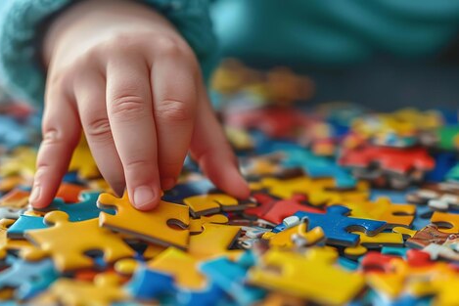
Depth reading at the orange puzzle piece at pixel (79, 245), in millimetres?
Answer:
308 mm.
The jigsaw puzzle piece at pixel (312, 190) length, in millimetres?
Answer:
45 mm.
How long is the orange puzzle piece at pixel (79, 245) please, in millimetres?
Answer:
34 mm.
